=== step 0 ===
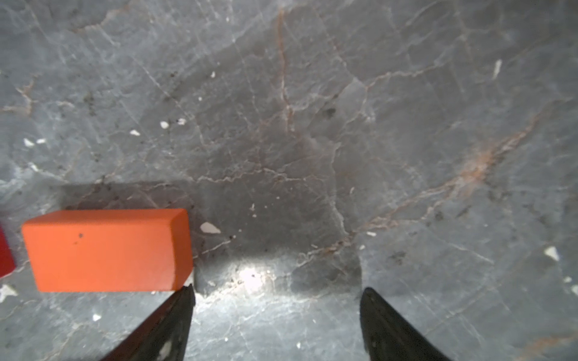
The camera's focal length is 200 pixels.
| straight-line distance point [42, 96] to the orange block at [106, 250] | 0.066 m |
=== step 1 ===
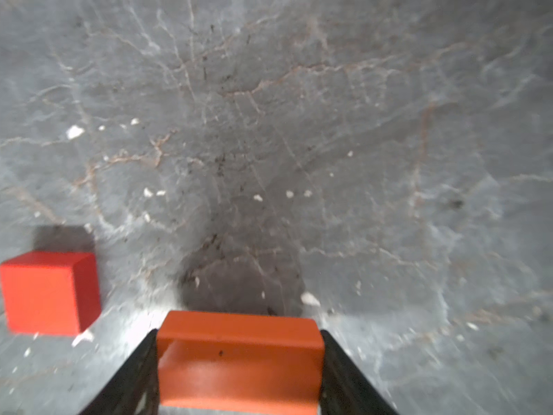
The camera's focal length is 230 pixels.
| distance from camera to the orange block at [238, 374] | 0.081 m |
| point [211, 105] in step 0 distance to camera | 0.084 m |
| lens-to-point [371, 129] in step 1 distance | 0.100 m |
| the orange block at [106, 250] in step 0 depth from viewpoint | 0.081 m |
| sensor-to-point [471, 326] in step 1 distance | 0.122 m |
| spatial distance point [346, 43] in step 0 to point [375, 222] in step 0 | 0.072 m |
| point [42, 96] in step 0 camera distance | 0.084 m |
